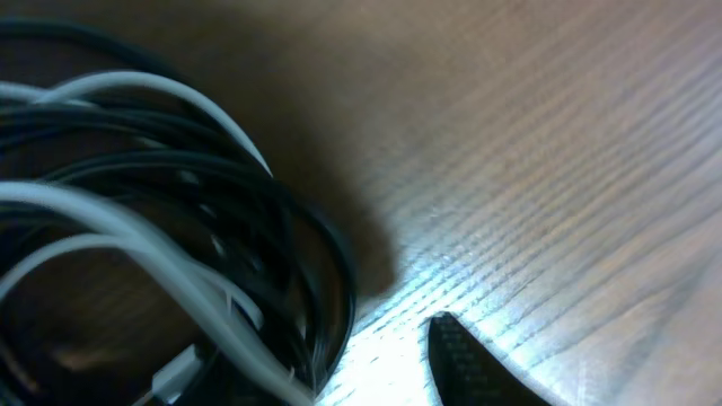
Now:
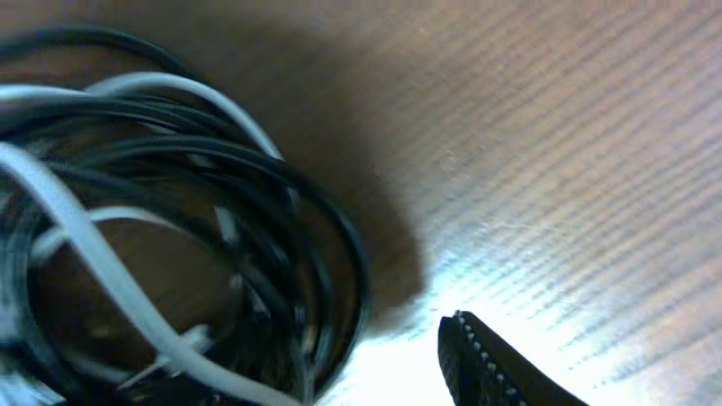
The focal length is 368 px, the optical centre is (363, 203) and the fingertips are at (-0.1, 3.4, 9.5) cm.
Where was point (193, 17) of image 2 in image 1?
out of view
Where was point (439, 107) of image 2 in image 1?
[384, 91]
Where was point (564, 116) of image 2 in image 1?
[508, 101]
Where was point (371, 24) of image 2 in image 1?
[309, 2]
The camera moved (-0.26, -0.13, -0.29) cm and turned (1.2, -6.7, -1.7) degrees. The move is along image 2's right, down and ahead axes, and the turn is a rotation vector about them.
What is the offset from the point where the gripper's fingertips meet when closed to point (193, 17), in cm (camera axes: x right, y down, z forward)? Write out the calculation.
In image 1: out of view, so can't triangulate
Depth by eye ≈ 9.8 cm
Right of the camera = (x − centre x) × depth ÷ focal length = (193 − 363) × 9.8 ÷ 368 = -4.5 cm
Down from the camera = (y − centre y) × depth ÷ focal length = (17 − 203) × 9.8 ÷ 368 = -5.0 cm
From the fingertips = (right, down, depth) − fingertips = (-4.5, -5.0, 9.8) − (-0.1, 3.4, 9.5) = (-4.4, -8.4, 0.3) cm
Between the fingers? no
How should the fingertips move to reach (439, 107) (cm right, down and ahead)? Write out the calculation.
In image 1: (384, 91)
Lens distortion: small
Without the rotation = (384, 91) rotated by (-1.2, 6.7, 1.7) degrees = (431, 99)
Disparity in x = 431 − 439 = -8 px, too small to triangulate
Depth by eye ≈ 10.6 cm
Right of the camera = (x − centre x) × depth ÷ focal length = (439 − 363) × 10.6 ÷ 368 = 2.2 cm
Down from the camera = (y − centre y) × depth ÷ focal length = (107 − 203) × 10.6 ÷ 368 = -2.8 cm
From the fingertips = (right, down, depth) − fingertips = (2.2, -2.8, 10.6) − (-0.1, 3.4, 9.5) = (2.3, -6.2, 1.1) cm
Between the fingers? no
